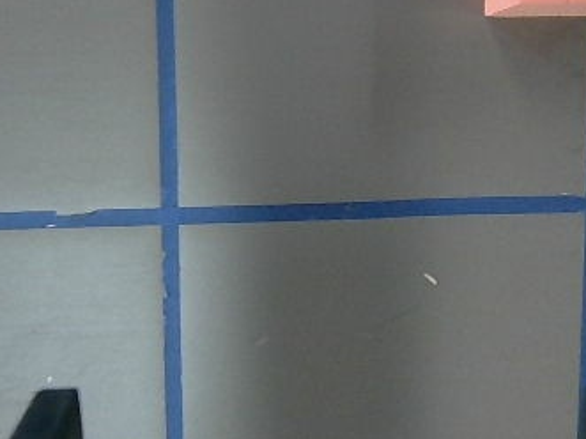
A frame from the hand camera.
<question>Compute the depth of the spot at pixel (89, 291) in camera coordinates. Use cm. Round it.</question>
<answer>47 centimeters</answer>
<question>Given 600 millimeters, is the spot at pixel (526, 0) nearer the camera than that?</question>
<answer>yes</answer>
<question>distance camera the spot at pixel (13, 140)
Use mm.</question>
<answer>456 millimeters</answer>
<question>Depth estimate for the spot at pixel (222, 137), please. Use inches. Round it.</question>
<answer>18 inches</answer>
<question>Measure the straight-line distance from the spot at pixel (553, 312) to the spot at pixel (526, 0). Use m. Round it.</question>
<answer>0.18 meters</answer>
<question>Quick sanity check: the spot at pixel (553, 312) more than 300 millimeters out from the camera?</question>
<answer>yes</answer>
